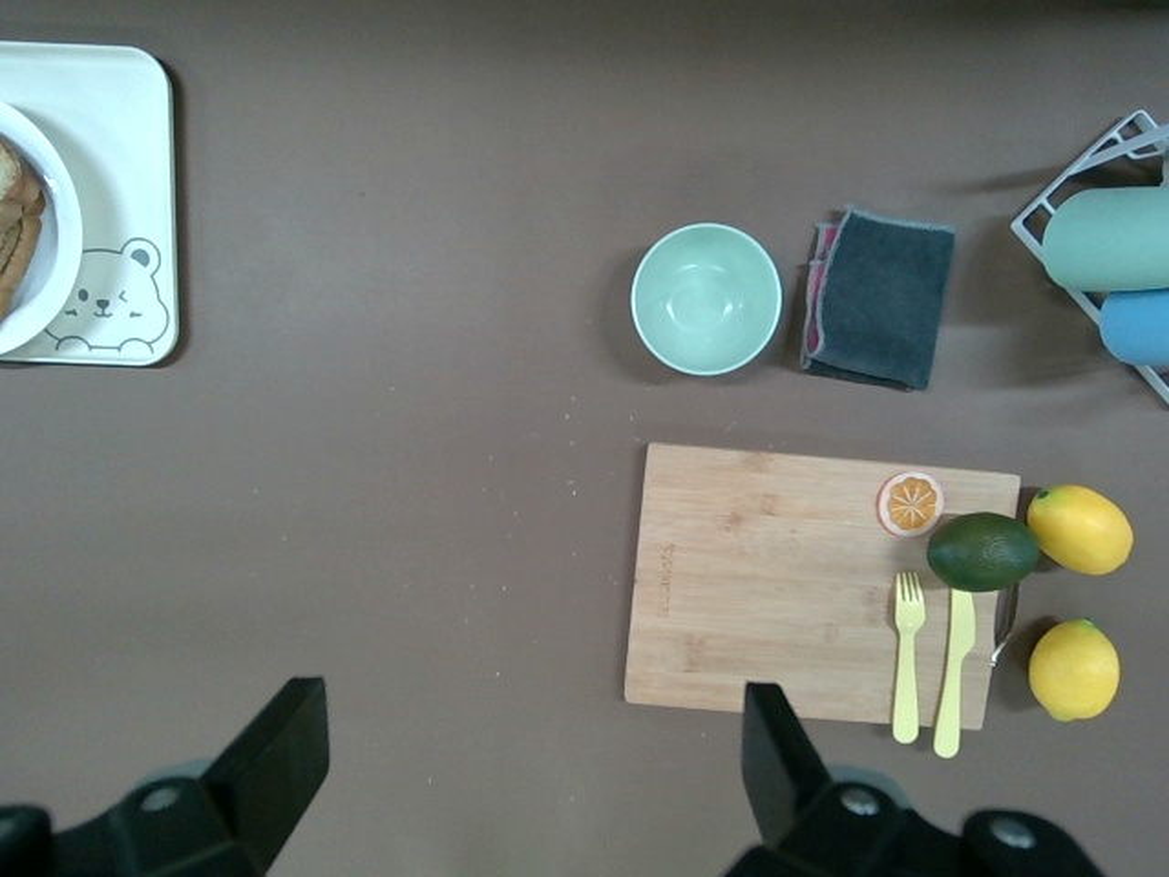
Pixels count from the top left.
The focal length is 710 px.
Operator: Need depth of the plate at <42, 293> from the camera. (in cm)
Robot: About 61.6 centimetres
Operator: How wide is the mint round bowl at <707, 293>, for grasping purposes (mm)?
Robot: About 119 millimetres
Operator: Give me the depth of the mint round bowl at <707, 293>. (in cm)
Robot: About 59.9 centimetres
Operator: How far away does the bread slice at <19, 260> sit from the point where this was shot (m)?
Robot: About 0.592 metres
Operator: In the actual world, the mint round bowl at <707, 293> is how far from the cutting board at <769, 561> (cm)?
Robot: About 24.1 centimetres
